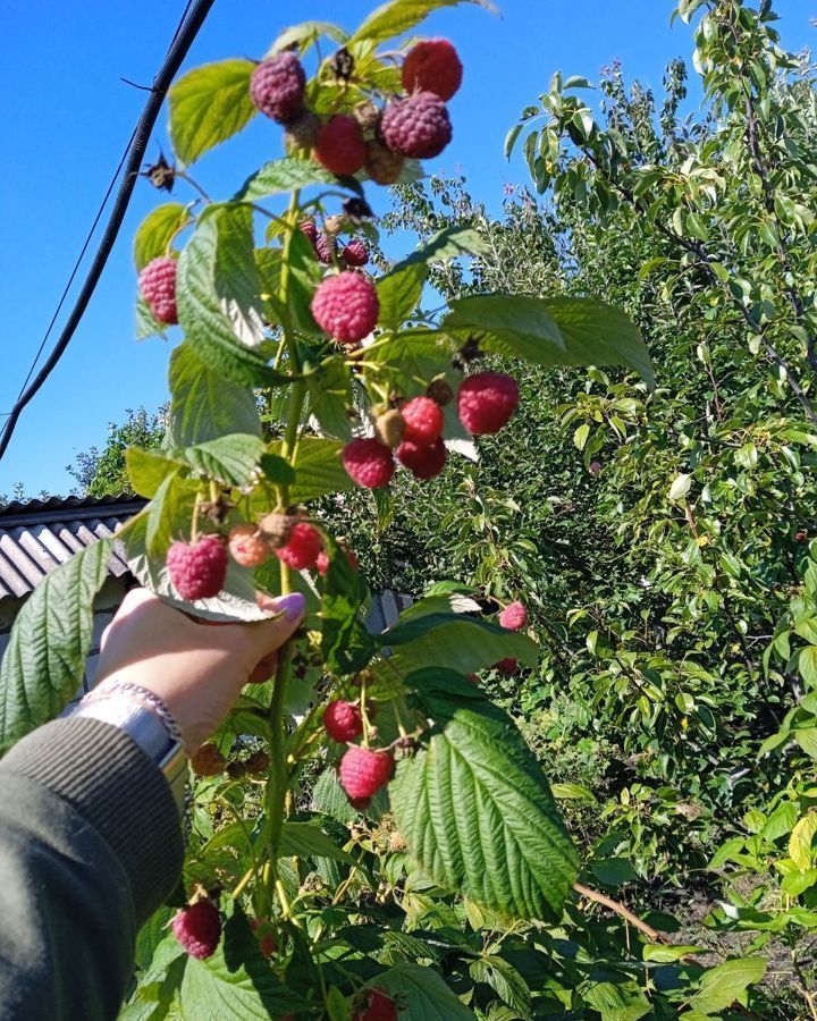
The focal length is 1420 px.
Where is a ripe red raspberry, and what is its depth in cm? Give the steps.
Position in the image: (346, 306)
Endpoints: (336, 276), (358, 340)
Span in the image = √((358 − 336)² + (340 − 276)²) = 68 px
Actual span ≈ 2.2 cm
Distance = focal length × actual span ÷ span in the image = 1420 × 2.2 ÷ 68 = 45.9 cm
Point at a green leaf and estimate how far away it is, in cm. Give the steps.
Position in the image: (480, 807)
Endpoints: (419, 673), (535, 918)
Span in the image = √((535 − 419)² + (918 − 673)²) = 271 px
Actual span ≈ 9.2 cm
Distance = focal length × actual span ÷ span in the image = 1420 × 9.2 ÷ 271 = 48.2 cm
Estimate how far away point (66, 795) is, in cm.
45.9
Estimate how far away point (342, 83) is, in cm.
47.7
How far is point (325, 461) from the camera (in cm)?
54.7
